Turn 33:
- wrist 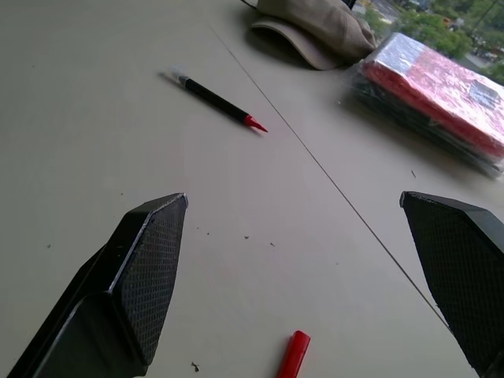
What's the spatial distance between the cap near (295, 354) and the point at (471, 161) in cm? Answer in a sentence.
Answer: I get 36 cm.
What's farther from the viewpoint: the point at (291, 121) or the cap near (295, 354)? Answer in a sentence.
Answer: The point at (291, 121) is further away.
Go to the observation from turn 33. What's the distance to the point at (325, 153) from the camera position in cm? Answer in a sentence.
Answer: The depth is 33 cm.
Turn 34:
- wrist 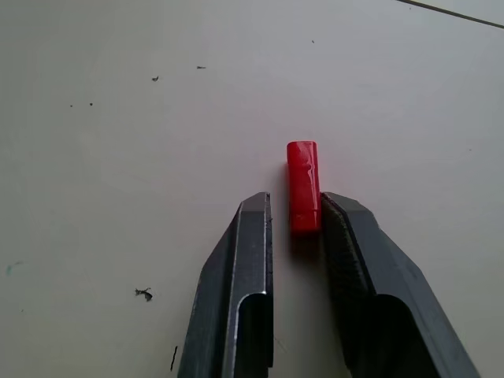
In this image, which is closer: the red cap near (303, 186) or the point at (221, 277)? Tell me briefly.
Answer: The point at (221, 277), by the look of it.
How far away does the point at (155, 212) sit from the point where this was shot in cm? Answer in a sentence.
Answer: It's roughly 11 cm from the lens.
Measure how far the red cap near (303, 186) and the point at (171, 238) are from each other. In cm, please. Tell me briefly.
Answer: Looks like 5 cm.
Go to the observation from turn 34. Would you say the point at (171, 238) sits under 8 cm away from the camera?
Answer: No
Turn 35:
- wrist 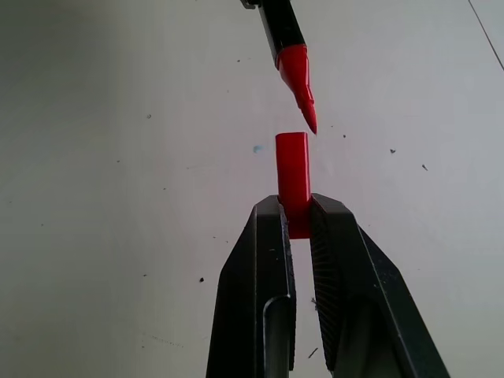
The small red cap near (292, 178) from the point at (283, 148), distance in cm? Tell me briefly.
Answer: Looks like 1 cm.
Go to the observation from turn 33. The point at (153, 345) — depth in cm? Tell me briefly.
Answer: 7 cm, roughly.
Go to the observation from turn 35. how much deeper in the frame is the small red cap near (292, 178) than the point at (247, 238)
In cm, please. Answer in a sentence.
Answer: That's about 2 cm.
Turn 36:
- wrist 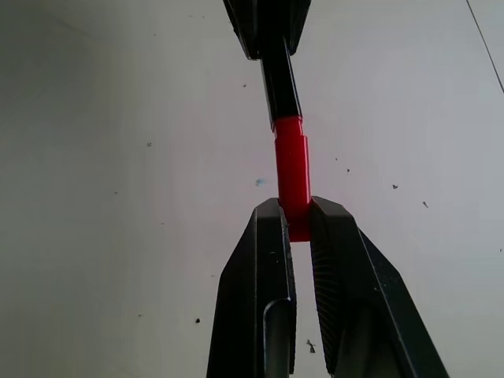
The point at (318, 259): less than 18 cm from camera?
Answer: Yes
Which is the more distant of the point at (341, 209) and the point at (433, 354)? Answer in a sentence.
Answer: My answer is the point at (341, 209).
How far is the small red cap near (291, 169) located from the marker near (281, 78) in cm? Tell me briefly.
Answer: Looks like 3 cm.
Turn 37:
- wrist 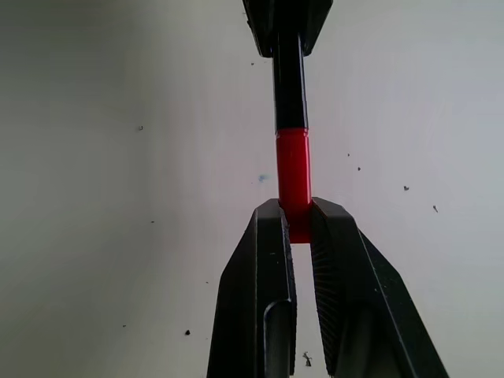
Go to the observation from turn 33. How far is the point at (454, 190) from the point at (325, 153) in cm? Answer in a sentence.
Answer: It's about 16 cm.
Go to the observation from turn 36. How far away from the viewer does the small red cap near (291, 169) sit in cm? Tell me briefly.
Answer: Looks like 10 cm.
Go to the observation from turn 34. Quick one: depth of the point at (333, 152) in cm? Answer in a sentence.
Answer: It's about 12 cm away.
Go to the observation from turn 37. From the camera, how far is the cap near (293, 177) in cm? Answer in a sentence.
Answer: It's about 9 cm away.
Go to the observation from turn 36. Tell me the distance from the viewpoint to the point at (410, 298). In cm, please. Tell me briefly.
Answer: Maybe 6 cm.
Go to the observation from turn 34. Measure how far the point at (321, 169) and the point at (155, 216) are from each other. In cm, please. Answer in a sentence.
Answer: The distance is about 6 cm.
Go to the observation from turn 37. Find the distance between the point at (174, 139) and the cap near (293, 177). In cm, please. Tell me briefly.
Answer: ~6 cm
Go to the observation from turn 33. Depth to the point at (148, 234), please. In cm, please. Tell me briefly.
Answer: Approximately 7 cm.
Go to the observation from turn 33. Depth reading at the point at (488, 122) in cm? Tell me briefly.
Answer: Approximately 39 cm.
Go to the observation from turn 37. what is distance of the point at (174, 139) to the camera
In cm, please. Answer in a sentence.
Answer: Its depth is about 14 cm.
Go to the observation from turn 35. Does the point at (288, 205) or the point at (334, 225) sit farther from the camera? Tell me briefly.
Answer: Looks like the point at (288, 205).
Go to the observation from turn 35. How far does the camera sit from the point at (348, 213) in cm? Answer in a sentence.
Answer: It's roughly 8 cm from the lens.
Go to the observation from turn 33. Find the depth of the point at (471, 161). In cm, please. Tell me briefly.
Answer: About 39 cm from the camera.
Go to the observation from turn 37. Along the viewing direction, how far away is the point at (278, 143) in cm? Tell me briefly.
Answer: 10 cm.
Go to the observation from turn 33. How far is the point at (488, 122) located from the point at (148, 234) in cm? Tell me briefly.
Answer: Just about 46 cm.
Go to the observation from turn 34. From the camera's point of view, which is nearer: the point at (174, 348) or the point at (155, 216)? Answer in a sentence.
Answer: The point at (174, 348) is closer to the camera.
